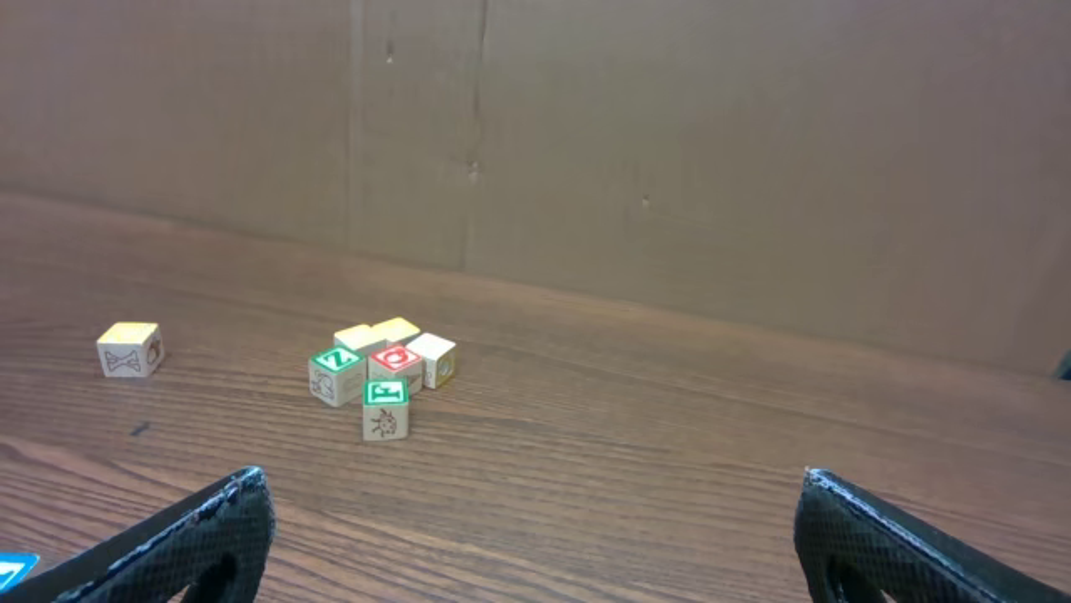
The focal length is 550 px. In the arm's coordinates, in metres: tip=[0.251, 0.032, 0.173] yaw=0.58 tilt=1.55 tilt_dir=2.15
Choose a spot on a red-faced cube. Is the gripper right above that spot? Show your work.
Red-faced cube: pixel (395, 362)
Where the gripper would land: below the picture
Gap right in the picture ≈ -0.086 m
Gap up in the picture ≈ 0.278 m
Picture right, in the arm's axes = (cos(yaw), sin(yaw)) = (cos(0.58), sin(0.58)) = (0.836, 0.548)
Picture up, in the arm's axes = (-sin(yaw), cos(yaw)) = (-0.548, 0.836)
Move = gap right * picture right + gap up * picture up = -0.086 * (0.836, 0.548) + 0.278 * (-0.548, 0.836) = (-0.224, 0.185) m
New position = tip + move = (0.251, 0.032) + (-0.224, 0.185) = (0.027, 0.217) m
Length of the move = sqrt((-0.224)^2 + 0.185^2) = 0.291 m
Lined up (within 0.02 m)? 0.291 >= 0.02, so no
